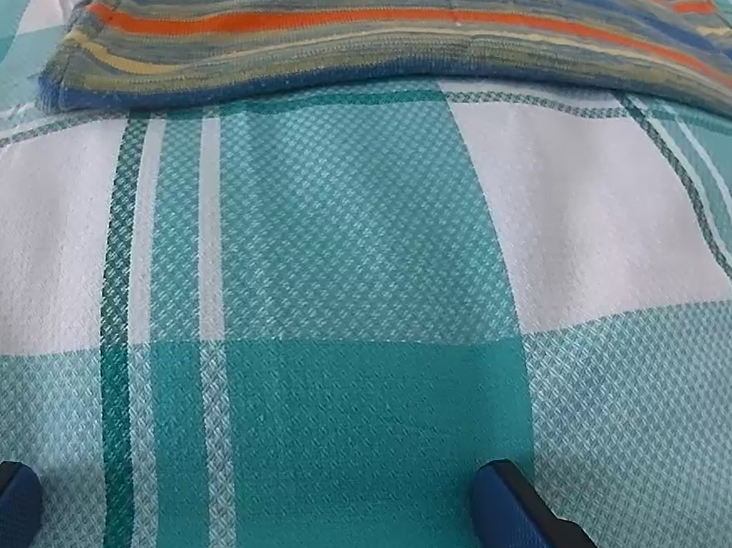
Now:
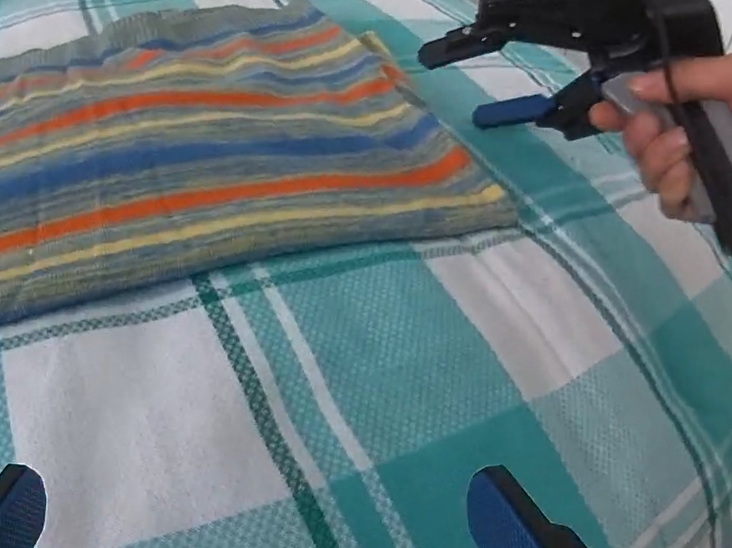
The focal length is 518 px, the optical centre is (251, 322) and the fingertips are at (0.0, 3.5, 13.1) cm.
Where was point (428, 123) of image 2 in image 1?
out of view
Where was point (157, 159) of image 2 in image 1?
out of view
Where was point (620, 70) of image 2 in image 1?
out of view
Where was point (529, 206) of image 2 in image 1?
out of view
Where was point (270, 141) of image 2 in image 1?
[641, 13]
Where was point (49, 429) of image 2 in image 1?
[524, 184]
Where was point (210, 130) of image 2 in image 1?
out of view
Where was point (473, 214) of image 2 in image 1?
out of view
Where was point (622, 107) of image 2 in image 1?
out of view
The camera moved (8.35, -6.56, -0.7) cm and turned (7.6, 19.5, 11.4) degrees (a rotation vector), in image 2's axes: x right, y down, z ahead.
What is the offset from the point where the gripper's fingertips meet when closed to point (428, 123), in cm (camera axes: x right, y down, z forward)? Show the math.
Match in image 1: out of view, so can't triangulate
Depth by eye ≈ 27.4 cm
Right of the camera ≈ 10.3 cm
Down from the camera ≈ -11.6 cm
Offset = (right, down, depth) − fingertips = (10.3, -11.6, 27.4) − (0.0, 3.5, 13.1) = (10.3, -15.1, 14.3) cm
If I closed now, would that point be between the fingertips? no
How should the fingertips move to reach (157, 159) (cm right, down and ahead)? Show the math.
Match in image 1: out of view, so can't triangulate
Depth by eye ≈ 22.1 cm
Right of the camera ≈ -4.2 cm
Down from the camera ≈ -7.3 cm
Offset = (right, down, depth) − fingertips = (-4.2, -7.3, 22.1) − (0.0, 3.5, 13.1) = (-4.2, -10.8, 9.0) cm
If I closed now, would that point be between the fingertips? no
